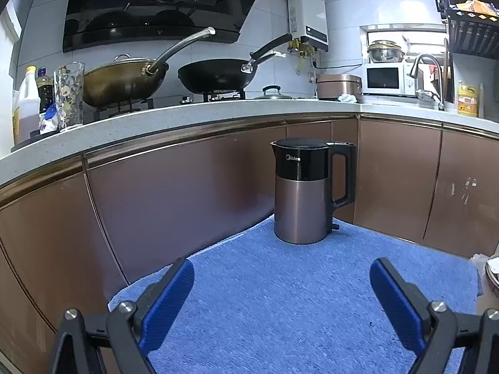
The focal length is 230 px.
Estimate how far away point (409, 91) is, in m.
1.25
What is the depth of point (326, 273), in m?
0.44
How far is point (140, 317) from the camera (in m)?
0.07
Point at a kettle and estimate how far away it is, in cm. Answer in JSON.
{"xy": [304, 203], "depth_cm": 51.7}
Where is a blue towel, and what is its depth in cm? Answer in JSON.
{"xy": [282, 332], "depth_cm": 30.8}
